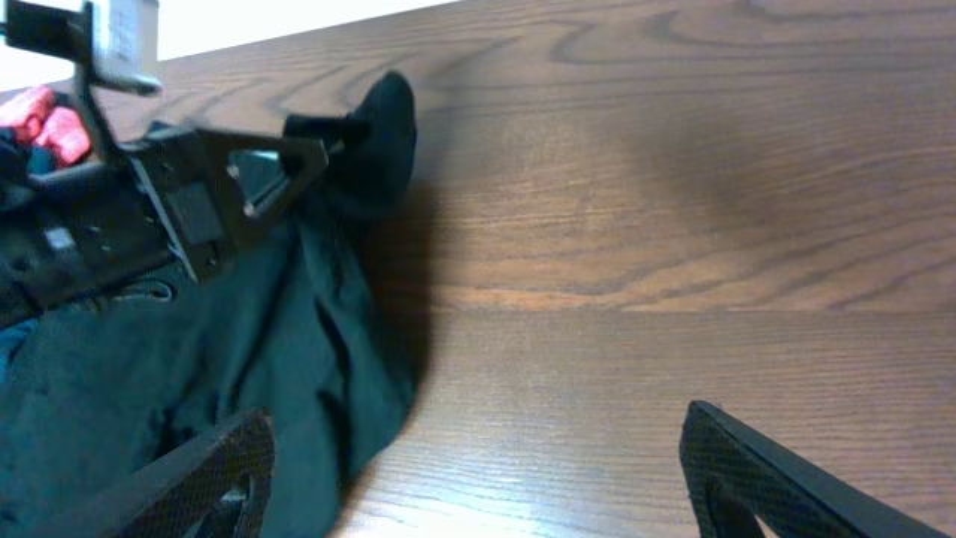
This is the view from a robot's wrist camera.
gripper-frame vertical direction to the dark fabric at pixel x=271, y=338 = Down
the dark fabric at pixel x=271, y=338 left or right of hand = Left
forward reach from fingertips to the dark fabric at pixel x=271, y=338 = 28.5 cm
